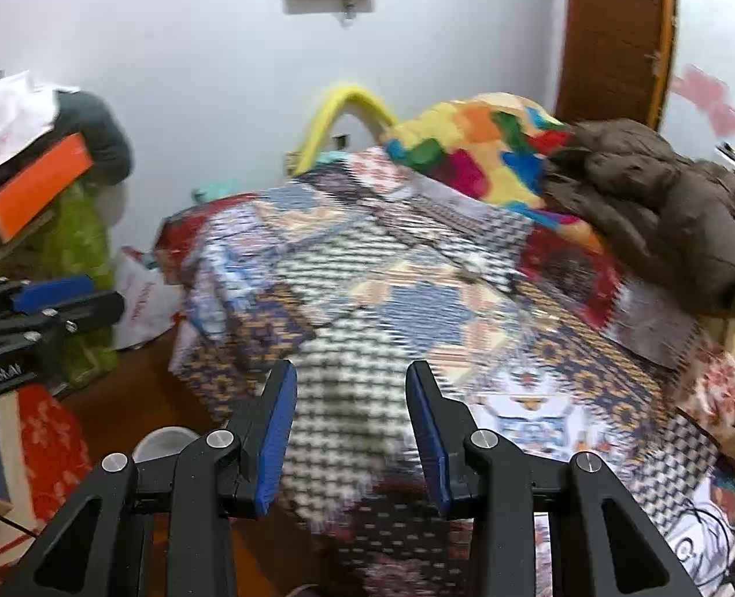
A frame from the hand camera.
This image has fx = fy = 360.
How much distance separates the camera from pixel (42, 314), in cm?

12.1 cm

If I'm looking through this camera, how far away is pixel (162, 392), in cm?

88.7 cm

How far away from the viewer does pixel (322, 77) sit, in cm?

122.8 cm

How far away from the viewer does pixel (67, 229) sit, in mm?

578 mm

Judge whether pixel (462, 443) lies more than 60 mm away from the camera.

yes

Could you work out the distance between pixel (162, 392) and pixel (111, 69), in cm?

102.5 cm

